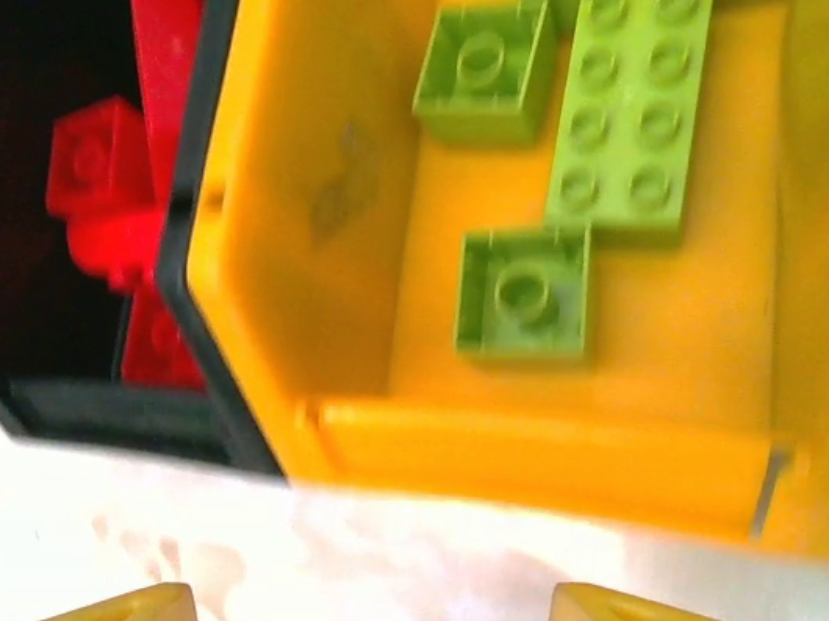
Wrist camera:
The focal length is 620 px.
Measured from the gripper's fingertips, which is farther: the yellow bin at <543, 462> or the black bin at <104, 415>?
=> the black bin
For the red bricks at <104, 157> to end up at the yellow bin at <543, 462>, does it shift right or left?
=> right
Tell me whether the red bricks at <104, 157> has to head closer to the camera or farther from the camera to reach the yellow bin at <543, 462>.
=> closer
